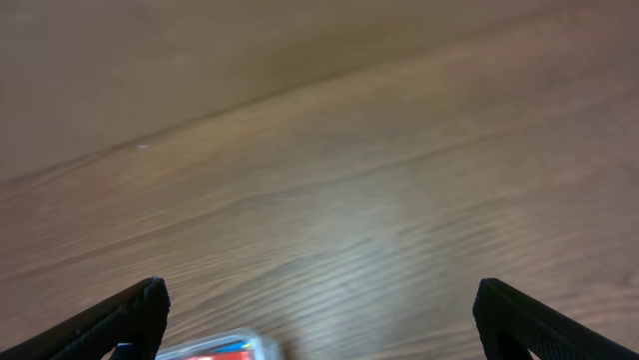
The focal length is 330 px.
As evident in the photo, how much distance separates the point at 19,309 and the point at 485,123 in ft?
2.249

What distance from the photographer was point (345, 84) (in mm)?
499

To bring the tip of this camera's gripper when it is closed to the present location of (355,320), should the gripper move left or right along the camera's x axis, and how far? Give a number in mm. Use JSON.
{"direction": "right", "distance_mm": 45}

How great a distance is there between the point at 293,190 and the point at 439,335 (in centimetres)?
24.5

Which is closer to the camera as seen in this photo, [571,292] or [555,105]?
[571,292]

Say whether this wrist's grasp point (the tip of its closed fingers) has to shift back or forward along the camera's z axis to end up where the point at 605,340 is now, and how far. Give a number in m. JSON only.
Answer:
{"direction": "back", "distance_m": 0.036}

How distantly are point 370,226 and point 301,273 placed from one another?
10.5 cm

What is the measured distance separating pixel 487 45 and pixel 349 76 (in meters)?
0.211

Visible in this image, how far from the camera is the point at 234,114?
1.674ft

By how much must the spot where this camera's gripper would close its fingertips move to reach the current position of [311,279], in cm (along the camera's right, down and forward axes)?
(-0.6, 8.8, 30.0)

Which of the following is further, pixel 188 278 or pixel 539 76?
pixel 539 76

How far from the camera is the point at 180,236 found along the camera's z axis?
1.458 ft

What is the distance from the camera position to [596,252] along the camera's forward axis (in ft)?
1.168

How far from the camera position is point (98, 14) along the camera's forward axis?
0.331m

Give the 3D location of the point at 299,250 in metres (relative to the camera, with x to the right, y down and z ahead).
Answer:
(-0.022, 0.091, 0.411)

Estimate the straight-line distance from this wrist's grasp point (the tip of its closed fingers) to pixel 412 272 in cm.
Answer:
31.5

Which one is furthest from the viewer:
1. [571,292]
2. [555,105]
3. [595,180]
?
[555,105]

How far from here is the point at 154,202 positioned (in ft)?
1.550

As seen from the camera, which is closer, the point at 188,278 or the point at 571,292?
the point at 571,292

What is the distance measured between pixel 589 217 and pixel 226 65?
0.483 meters

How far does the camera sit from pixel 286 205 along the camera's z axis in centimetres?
43.7

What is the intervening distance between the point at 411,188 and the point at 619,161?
248mm

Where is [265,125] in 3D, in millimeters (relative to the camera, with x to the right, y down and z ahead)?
(-78, -81, 493)

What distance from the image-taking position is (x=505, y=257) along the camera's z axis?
1.211ft

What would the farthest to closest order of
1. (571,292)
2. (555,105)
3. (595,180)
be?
(555,105) → (595,180) → (571,292)

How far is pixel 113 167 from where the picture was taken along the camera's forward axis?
0.509 meters

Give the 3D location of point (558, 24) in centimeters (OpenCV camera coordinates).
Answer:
(36.1, -23.0, 47.8)
